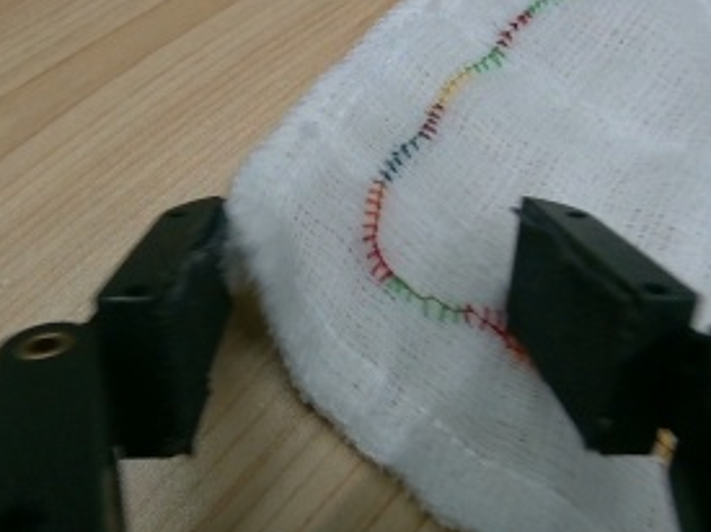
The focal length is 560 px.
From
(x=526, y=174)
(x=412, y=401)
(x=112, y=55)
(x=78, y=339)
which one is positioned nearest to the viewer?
(x=78, y=339)

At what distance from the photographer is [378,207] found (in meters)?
0.101

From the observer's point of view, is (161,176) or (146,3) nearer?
(161,176)

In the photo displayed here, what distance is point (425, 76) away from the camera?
4.59 inches

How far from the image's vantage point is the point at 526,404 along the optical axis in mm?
87

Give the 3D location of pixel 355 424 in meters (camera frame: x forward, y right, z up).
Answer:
(0.090, 0.000, -0.025)

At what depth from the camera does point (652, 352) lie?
7.0cm

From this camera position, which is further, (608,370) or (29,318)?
(29,318)

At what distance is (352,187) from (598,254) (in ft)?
0.142

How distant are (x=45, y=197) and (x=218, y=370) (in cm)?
5.4

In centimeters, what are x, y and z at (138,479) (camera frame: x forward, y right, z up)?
(9.2, -3.6, -3.6)

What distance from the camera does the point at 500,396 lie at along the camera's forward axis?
0.286 feet

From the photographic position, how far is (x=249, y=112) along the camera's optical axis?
12.8 cm

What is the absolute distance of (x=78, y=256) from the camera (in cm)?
10.9

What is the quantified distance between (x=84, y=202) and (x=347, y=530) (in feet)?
0.271

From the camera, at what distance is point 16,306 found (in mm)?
104

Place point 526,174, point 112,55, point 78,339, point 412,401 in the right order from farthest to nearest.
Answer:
1. point 112,55
2. point 526,174
3. point 412,401
4. point 78,339

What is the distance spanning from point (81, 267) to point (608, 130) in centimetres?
11.0

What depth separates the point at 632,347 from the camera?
0.070 metres

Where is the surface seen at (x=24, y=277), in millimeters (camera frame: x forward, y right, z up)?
(107, -65, -2)

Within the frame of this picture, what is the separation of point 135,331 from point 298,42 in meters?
0.097

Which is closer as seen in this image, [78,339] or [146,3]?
[78,339]

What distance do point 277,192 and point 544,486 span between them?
63 millimetres
